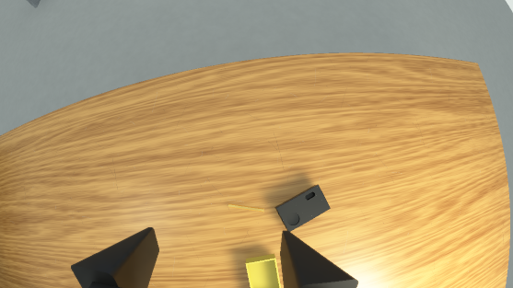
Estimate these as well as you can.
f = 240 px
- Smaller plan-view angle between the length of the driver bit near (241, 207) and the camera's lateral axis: 7 degrees
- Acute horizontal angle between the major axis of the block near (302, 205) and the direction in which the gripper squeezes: 28 degrees
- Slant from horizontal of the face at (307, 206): 0 degrees
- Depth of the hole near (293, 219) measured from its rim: 0.2 in
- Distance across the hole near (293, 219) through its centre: 0.8 in
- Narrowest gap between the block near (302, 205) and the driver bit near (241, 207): 0.7 in
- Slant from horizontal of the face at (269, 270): 0 degrees
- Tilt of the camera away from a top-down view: 12 degrees
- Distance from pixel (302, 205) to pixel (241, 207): 3.9 in
